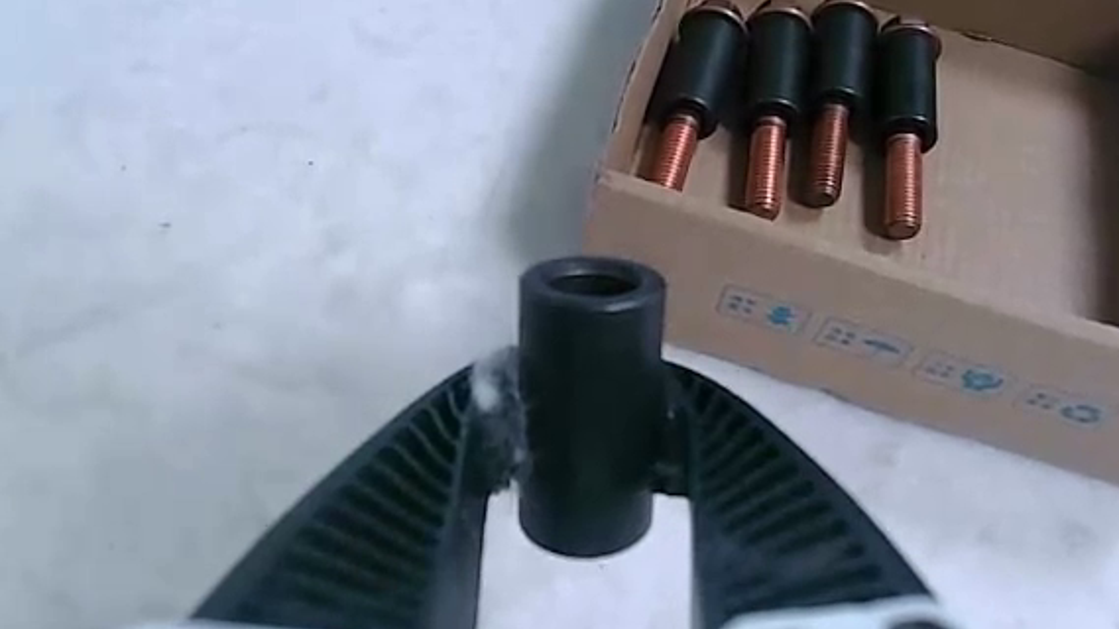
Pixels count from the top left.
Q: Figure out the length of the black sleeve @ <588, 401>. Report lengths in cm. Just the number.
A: 4.2
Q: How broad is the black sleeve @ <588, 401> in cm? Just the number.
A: 2.0
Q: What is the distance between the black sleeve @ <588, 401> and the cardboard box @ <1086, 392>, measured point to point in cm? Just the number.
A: 11.1
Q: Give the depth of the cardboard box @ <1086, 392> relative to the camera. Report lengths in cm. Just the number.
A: 17.4
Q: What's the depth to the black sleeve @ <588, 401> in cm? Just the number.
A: 11.6
